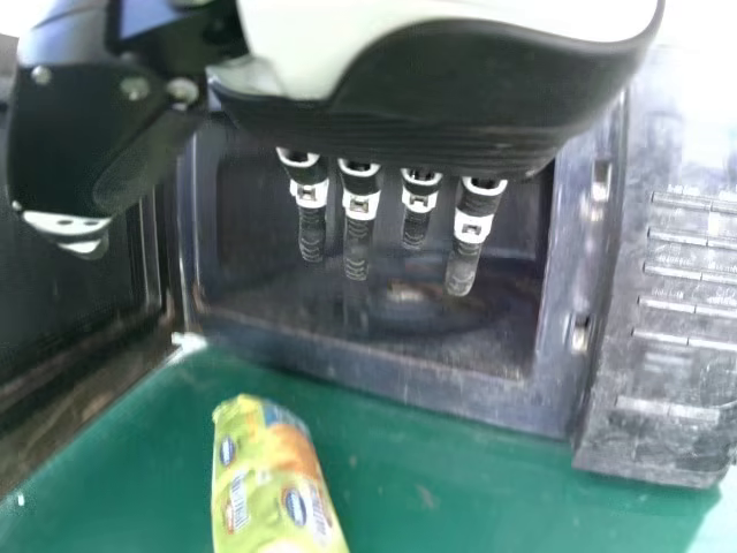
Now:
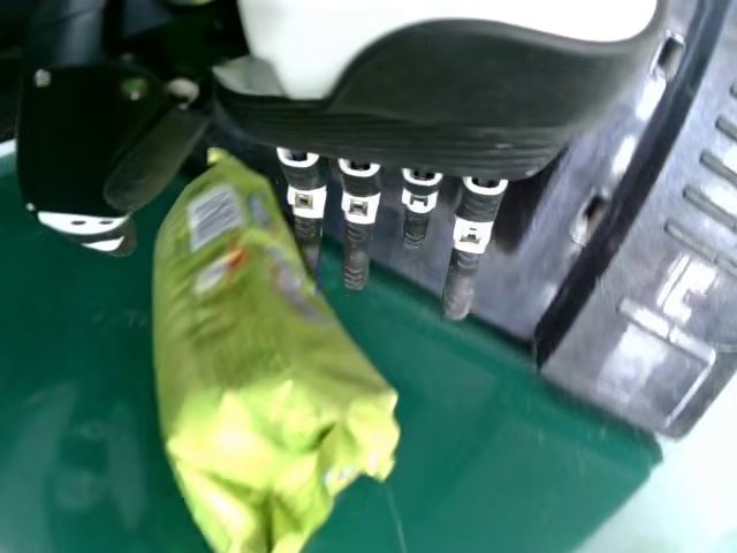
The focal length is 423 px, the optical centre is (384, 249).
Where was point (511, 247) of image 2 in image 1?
[528, 373]
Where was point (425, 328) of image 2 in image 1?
[477, 453]
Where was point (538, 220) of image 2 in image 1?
[540, 348]
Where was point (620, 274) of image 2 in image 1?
[608, 380]
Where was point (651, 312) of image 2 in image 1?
[645, 400]
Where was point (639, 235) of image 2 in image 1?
[613, 350]
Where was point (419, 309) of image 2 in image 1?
[471, 437]
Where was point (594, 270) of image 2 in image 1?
[591, 379]
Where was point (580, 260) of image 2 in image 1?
[584, 369]
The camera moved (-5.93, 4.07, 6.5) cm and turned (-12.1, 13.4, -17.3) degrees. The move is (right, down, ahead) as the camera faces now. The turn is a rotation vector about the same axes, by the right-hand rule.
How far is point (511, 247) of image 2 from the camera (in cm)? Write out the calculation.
Same point in image 1: (528, 373)
Lens distortion: too large to triangulate
Estimated depth ~ 22.6 cm
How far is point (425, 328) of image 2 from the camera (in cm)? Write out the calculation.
Same point in image 1: (477, 453)
Lens distortion: too large to triangulate
Estimated depth ~ 22.7 cm
